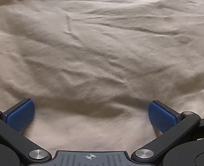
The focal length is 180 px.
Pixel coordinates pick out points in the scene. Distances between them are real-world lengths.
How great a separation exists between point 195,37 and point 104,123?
135 mm

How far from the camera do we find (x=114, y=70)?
14.6 centimetres

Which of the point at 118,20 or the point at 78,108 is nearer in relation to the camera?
the point at 78,108

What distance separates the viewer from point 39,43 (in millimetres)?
162

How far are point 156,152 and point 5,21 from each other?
20.0cm

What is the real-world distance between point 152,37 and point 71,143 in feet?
0.398

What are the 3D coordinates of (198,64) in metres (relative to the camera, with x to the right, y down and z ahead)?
(0.095, -0.015, 0.158)

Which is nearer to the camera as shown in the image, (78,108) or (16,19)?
(78,108)

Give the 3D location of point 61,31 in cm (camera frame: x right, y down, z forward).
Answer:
(-3.9, -4.9, 16.6)

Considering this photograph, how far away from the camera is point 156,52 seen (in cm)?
16.0

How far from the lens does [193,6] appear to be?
0.657 ft

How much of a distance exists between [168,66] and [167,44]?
0.083 ft

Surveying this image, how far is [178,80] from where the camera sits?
14.9 centimetres

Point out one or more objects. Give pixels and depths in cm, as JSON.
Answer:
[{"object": "beige trousers", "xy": [91, 46], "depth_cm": 15.7}]

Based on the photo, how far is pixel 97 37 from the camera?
0.162 meters

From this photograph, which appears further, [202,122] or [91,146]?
[91,146]

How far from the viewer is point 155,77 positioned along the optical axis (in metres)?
0.147

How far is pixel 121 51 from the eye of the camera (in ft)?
0.511
